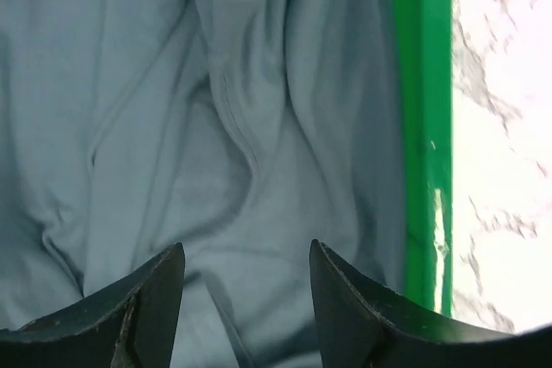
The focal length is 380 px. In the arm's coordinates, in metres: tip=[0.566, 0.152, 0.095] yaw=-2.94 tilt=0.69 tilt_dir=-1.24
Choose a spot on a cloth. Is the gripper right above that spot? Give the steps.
Cloth: at (126, 112)
Going straight down, the gripper lands at: (259, 213)
Offset right in the picture ≈ -0.070 m
Offset up in the picture ≈ 0.056 m
Picture right, in the arm's axes = (cos(yaw), sin(yaw)) = (cos(-2.94), sin(-2.94)) = (-0.980, -0.200)
Picture up, in the arm's axes = (-sin(yaw), cos(yaw)) = (0.200, -0.980)
Move = offset right × picture right + offset up × picture up = -0.070 × (-0.980, -0.200) + 0.056 × (0.200, -0.980) = (0.080, -0.041) m
New position = tip + move = (0.566, 0.152) + (0.080, -0.041) = (0.646, 0.111) m
Distance to move = √(0.080² + (-0.041)²) = 0.090 m
Lined up (within 0.02 m)? 0.090 ≥ 0.02, so no
